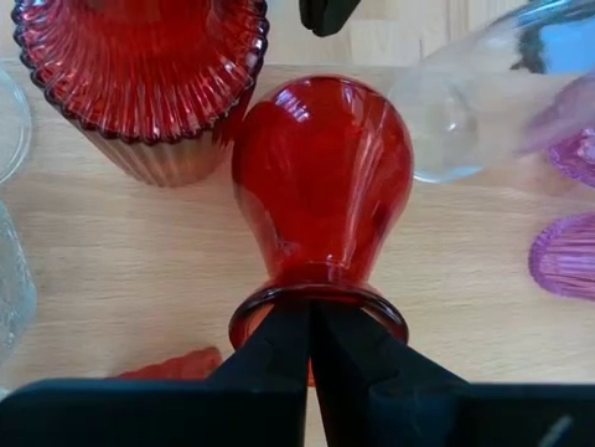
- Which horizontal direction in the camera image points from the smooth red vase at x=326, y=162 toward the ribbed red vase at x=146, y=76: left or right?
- Left.
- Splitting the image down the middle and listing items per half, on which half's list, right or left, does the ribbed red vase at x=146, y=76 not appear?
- Right.
